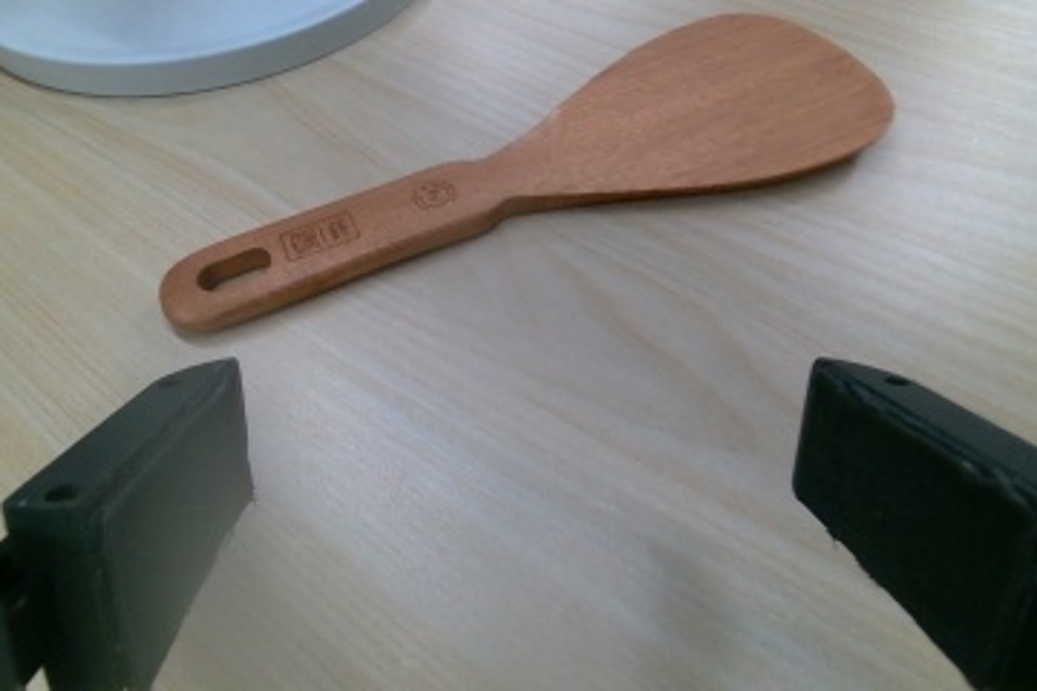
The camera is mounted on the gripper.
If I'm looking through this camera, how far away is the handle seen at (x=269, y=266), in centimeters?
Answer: Approximately 17.0 cm.
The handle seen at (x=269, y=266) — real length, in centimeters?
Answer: It's 9.4 cm long.
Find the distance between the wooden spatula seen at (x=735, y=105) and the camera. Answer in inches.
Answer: It's about 7.5 in away.
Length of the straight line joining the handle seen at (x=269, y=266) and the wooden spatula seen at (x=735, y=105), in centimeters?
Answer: Estimated: 14.7 cm.
